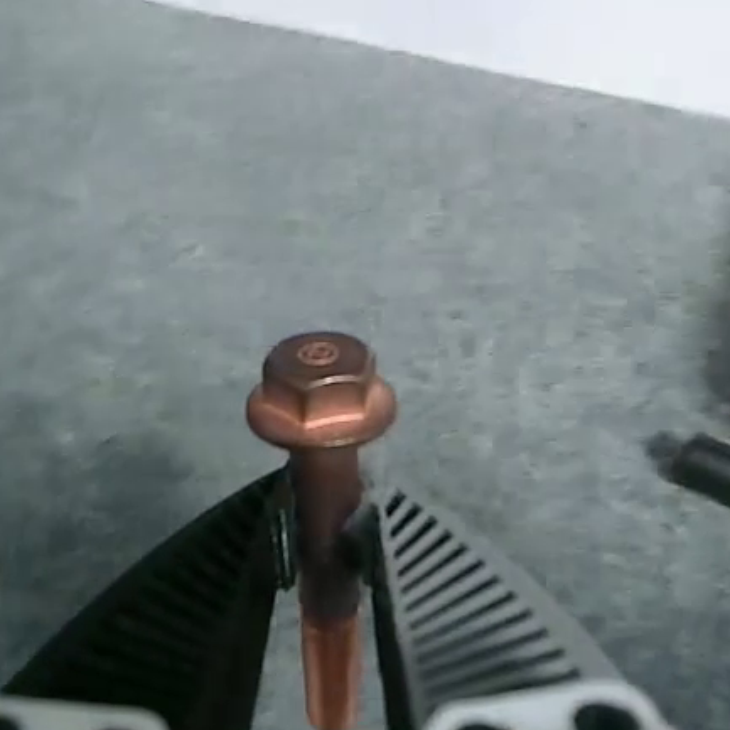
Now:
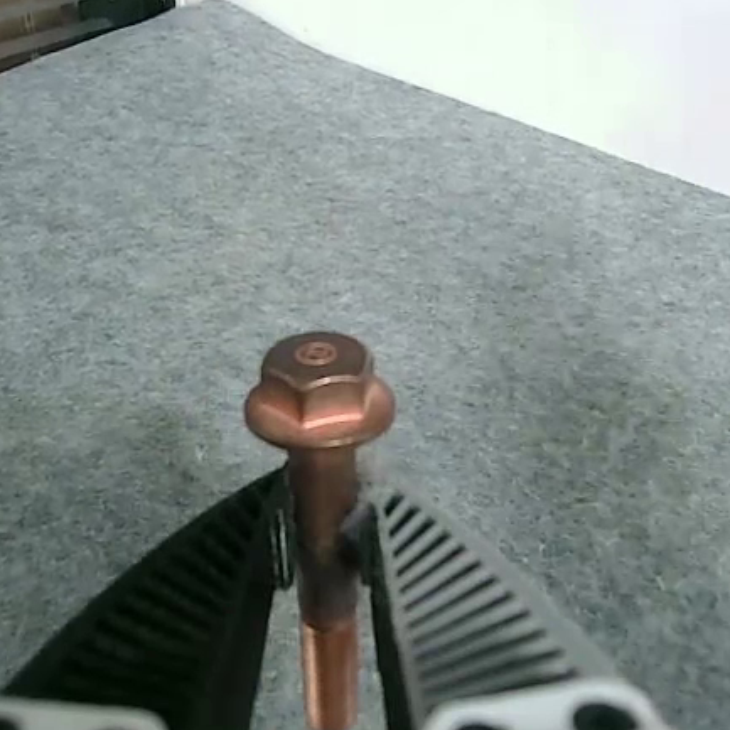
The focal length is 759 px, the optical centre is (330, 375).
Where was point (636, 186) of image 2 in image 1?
[481, 92]
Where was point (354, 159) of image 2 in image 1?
[194, 108]
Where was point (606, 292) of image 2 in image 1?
[463, 204]
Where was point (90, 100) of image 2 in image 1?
out of view
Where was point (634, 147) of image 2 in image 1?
[474, 53]
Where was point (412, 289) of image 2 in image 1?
[270, 233]
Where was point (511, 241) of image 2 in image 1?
[365, 168]
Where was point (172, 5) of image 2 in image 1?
out of view
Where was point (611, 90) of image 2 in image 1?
out of view
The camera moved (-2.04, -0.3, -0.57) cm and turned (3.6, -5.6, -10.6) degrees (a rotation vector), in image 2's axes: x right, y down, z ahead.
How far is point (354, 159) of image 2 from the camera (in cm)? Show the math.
In image 1: (194, 108)
Lens distortion: small
Corrected for the turn = (194, 108) rotated by (-3.6, 5.6, 10.6) degrees = (316, 150)
Parallax in x = 316 - 354 = -38 px
Pixels from centre = 316 - 330 = -14 px
Depth = (focal length · move right - pixels from centre · move ahead) / parallax = (759 · (-2.04) - (-14) · (-0.57)) / (-38) = (-1548.36 - 7.98) / (-38) = -1556.34 / (-38) = 41.0 cm
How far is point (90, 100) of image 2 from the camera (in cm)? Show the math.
In image 1: out of view, so can't triangulate
Depth by eye ≈ 44.5 cm
